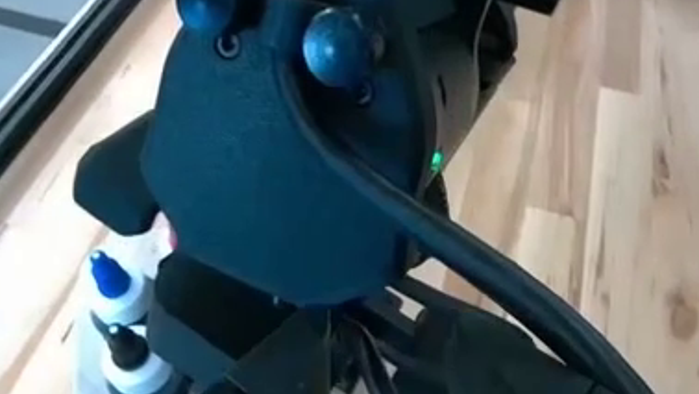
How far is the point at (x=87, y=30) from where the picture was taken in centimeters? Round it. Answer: Around 51 cm.
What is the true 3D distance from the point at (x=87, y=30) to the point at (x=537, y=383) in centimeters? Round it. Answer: About 52 cm apart.
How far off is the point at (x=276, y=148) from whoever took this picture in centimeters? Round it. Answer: Around 13 cm.
